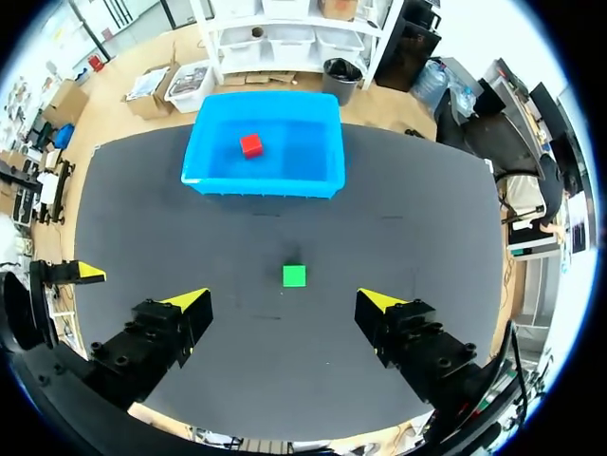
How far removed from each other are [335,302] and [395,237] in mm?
148

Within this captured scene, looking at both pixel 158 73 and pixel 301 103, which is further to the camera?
pixel 158 73

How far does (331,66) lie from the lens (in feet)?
3.224

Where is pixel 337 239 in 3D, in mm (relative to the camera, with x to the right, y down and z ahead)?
(70, 28, 304)

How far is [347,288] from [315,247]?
82 mm

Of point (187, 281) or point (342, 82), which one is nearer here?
point (187, 281)

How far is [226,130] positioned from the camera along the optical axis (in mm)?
333

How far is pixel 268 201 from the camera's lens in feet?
1.027

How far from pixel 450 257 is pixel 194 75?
69.12 inches

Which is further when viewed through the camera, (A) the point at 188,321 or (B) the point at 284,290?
(B) the point at 284,290

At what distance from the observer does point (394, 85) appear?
1.201 meters

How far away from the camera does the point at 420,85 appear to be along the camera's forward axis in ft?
3.633

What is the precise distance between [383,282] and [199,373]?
1.191 feet

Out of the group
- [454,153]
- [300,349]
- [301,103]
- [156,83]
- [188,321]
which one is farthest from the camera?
[156,83]

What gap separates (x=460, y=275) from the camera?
0.290m

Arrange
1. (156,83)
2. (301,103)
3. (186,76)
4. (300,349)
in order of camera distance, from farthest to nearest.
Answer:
(186,76) > (156,83) > (301,103) > (300,349)

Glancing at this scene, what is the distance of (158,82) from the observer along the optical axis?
0.909 metres

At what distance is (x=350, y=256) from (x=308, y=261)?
0.215 ft

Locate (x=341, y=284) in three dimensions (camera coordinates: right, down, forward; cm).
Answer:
(7.7, 9.6, 29.1)

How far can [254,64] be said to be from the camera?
3.463 ft

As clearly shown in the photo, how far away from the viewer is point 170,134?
33.9cm

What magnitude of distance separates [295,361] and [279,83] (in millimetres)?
1558

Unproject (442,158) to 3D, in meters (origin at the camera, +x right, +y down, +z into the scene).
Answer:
(0.334, -0.141, 0.336)
